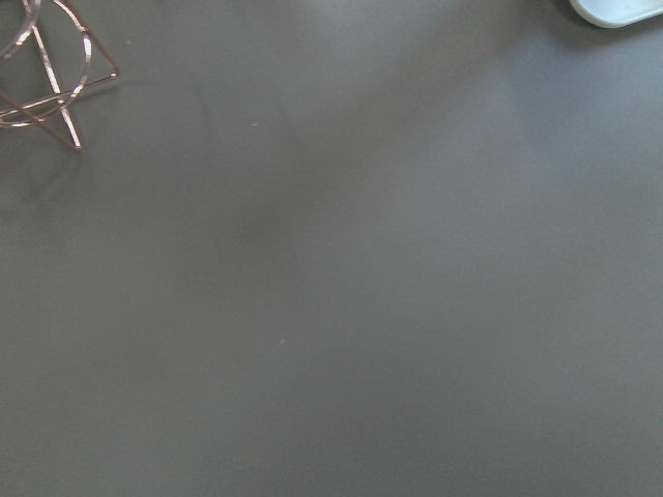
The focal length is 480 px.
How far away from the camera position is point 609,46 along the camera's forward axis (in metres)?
0.387

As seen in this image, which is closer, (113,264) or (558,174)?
(113,264)

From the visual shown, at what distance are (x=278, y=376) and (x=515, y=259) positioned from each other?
19.3 cm

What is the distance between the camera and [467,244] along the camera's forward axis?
355 mm

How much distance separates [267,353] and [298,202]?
0.109m

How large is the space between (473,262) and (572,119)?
0.140 m

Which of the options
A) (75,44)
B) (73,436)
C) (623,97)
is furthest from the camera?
(623,97)

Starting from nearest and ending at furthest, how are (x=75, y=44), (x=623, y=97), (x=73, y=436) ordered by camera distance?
(x=73, y=436) < (x=75, y=44) < (x=623, y=97)

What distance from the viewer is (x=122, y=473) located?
315mm

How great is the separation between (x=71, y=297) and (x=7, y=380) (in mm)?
66

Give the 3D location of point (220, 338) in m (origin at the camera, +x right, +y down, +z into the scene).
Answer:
(-0.077, 0.060, 0.331)

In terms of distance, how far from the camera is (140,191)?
33.7cm

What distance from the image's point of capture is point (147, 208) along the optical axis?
336mm

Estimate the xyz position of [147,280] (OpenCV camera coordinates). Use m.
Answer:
(-0.126, 0.020, 0.331)

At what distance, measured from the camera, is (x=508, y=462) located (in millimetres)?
342

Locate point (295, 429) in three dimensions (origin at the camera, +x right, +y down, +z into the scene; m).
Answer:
(-0.025, 0.122, 0.329)

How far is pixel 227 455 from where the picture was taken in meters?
0.323

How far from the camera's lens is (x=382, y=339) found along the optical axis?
0.342 metres

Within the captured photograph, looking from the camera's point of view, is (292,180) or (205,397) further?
(292,180)

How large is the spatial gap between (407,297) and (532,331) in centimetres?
9.7

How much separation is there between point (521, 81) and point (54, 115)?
1.136ft

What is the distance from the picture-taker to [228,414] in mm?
326

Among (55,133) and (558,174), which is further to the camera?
(558,174)
